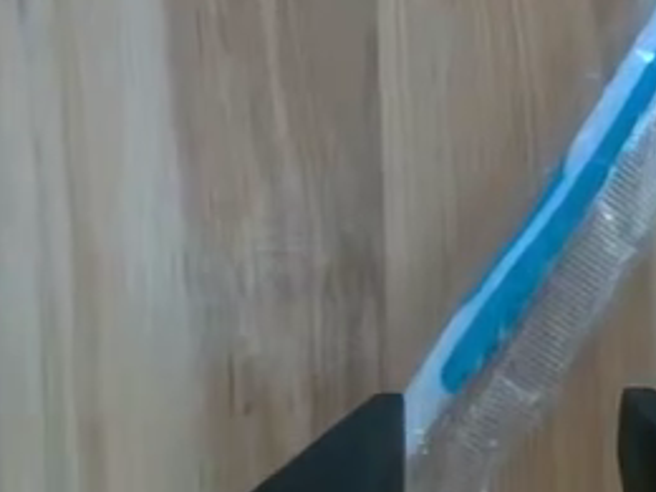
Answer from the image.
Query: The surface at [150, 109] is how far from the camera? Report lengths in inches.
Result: 5.7 in.
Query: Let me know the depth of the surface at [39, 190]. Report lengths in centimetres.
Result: 14.9 cm.
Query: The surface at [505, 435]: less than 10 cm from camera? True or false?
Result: False.
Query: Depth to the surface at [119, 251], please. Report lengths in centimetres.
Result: 14.6 cm.
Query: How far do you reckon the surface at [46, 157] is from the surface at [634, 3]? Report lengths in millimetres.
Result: 103 mm.
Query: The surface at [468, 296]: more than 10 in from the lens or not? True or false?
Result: False.
